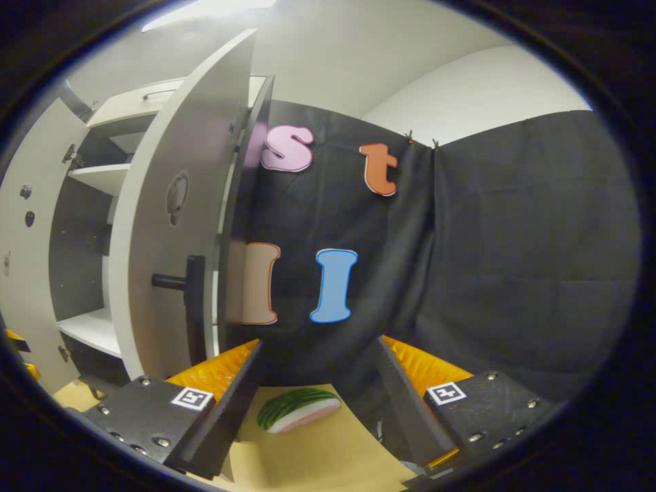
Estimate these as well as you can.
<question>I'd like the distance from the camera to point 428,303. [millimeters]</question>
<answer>875</answer>
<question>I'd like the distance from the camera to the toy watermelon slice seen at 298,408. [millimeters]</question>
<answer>482</answer>
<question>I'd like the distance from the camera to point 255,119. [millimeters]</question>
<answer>346</answer>
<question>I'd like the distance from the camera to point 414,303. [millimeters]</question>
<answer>890</answer>
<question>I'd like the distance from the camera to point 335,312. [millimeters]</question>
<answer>793</answer>
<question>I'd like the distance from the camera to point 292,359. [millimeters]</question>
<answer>742</answer>
